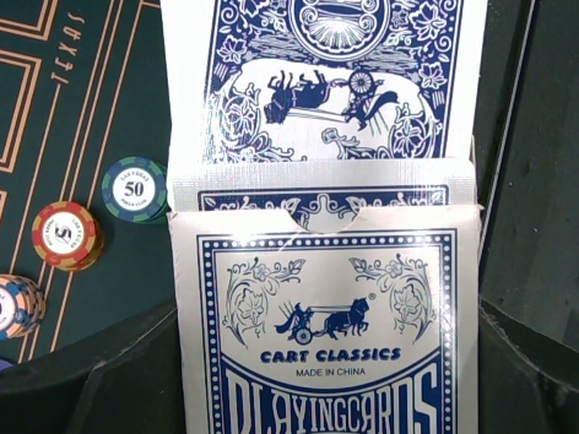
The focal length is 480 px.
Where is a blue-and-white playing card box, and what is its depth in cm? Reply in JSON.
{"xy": [328, 385], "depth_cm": 10.1}
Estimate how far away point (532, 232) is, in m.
0.321
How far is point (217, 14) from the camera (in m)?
0.102
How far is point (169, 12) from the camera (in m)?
0.102
